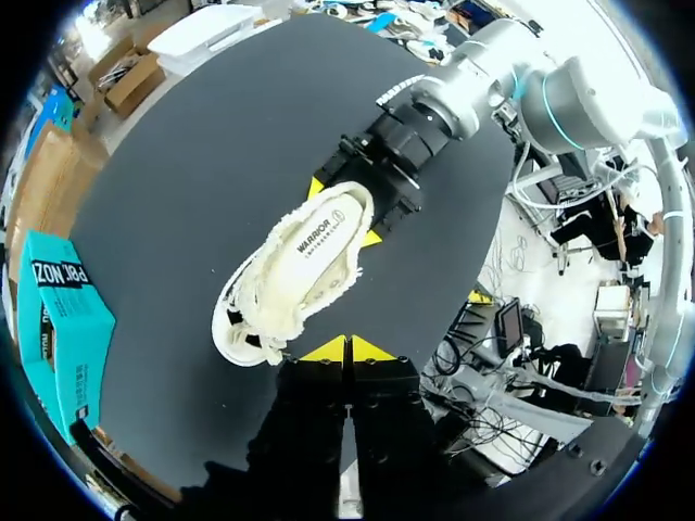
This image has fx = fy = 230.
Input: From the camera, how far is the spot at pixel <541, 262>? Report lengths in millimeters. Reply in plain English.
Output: The camera is separated from the spot at pixel <541, 262> by 1487 millimetres.
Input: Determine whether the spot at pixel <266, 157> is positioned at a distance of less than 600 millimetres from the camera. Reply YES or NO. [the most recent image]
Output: YES
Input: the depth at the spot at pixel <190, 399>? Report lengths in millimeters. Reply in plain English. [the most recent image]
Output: The distance from the camera to the spot at pixel <190, 399> is 230 millimetres.
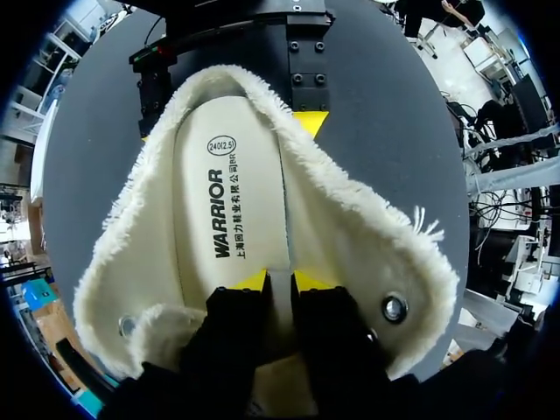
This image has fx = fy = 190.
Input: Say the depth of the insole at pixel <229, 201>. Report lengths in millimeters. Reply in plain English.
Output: The z-distance from the camera to the insole at pixel <229, 201> is 100 millimetres.
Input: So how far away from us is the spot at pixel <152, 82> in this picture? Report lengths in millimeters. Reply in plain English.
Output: The estimated depth of the spot at pixel <152, 82> from the camera is 78 millimetres.
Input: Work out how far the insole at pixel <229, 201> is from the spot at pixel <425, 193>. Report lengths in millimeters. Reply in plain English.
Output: In the real scene, the insole at pixel <229, 201> and the spot at pixel <425, 193> are separated by 157 millimetres, point to point.
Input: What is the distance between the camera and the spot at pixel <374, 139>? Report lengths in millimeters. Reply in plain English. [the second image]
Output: The spot at pixel <374, 139> lies at roughly 125 millimetres from the camera.
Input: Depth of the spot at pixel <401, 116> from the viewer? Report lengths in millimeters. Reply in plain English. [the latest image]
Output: Relative to the camera, the spot at pixel <401, 116> sits at a depth of 126 millimetres.
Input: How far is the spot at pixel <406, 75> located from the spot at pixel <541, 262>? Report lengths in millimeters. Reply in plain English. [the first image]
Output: Going straight from the spot at pixel <406, 75> to the spot at pixel <541, 262> covers 1957 millimetres.
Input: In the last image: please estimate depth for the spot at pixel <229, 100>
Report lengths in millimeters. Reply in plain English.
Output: The range from the camera to the spot at pixel <229, 100> is 96 millimetres.
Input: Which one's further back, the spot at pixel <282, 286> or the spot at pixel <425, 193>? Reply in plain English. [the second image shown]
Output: Comparing how far the spot at pixel <282, 286> and the spot at pixel <425, 193> are from the camera, the farther is the spot at pixel <425, 193>.
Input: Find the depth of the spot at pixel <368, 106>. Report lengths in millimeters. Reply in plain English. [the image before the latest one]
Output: The distance from the camera to the spot at pixel <368, 106> is 342 millimetres.
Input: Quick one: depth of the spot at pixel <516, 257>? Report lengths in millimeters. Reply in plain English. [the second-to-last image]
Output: From where the picture was taken, the spot at pixel <516, 257> is about 1396 millimetres away.
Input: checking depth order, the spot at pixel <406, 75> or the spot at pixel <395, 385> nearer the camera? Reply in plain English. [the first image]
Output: Between the spot at pixel <406, 75> and the spot at pixel <395, 385>, the one closer to the camera is the spot at pixel <395, 385>.
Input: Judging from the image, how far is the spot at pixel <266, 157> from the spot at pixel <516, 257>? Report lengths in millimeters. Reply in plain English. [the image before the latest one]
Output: The distance from the spot at pixel <266, 157> to the spot at pixel <516, 257> is 1765 millimetres.
